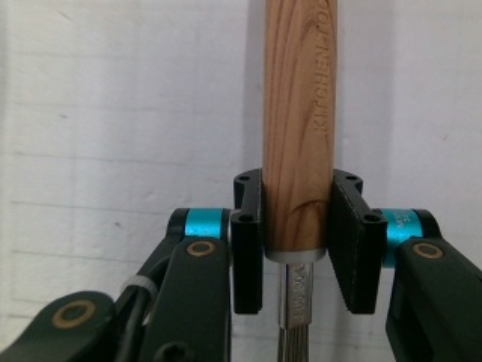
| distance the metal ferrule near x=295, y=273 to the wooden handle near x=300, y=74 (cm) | 5.3 |
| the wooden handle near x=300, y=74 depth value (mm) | 86 |
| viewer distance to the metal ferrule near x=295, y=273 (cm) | 9.0 |
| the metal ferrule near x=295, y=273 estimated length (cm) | 1.8 |
